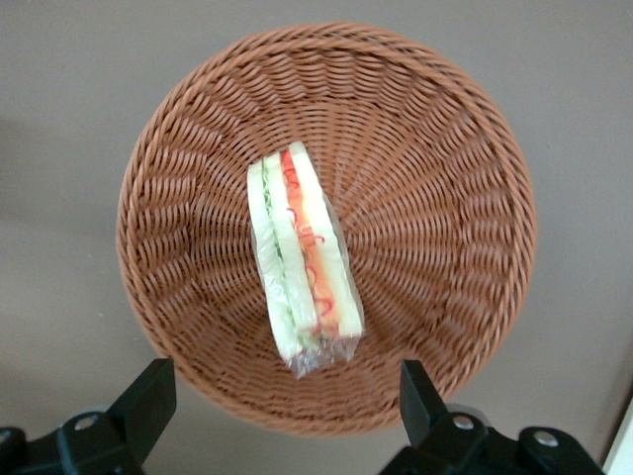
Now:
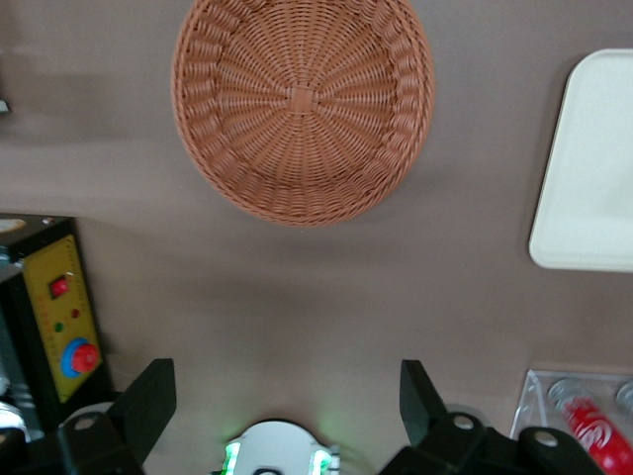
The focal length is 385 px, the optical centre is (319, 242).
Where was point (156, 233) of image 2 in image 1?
[35, 379]
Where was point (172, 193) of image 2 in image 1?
[82, 324]
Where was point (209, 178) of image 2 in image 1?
[148, 330]
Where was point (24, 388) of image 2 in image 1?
out of view
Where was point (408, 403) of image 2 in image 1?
on the gripper
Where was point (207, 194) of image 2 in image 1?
[138, 337]
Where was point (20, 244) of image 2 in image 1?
out of view
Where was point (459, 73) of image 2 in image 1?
[545, 253]
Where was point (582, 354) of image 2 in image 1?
out of view
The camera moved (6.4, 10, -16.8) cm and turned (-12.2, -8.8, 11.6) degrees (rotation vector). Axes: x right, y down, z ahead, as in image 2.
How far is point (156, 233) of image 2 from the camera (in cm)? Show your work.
Match in image 1: (35, 379)
Lens distortion: small
Without the rotation = (35, 379) rotated by (12.2, 8.8, -11.6) degrees = (151, 325)
Disparity in y = 325 - 233 = 92 px
Pixels from centre = 325 - 242 = 83 px
Depth = (focal length * move down - pixels from centre * move ahead) / disparity = (385 * 10 - 83 * (-16.8)) / 92 = (3850 - (-1394.4)) / 92 = 5244.4 / 92 = 57.0 cm
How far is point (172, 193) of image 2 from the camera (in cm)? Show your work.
Match in image 1: (82, 324)
Lens distortion: small
Without the rotation = (82, 324) rotated by (12.2, 8.8, -11.6) degrees = (173, 274)
Disparity in y = 274 - 193 = 81 px
Pixels from centre = 274 - 242 = 32 px
Depth = (focal length * move down - pixels from centre * move ahead) / disparity = (385 * 10 - 32 * (-16.8)) / 81 = (3850 - (-537.6)) / 81 = 4387.6 / 81 = 54.2 cm
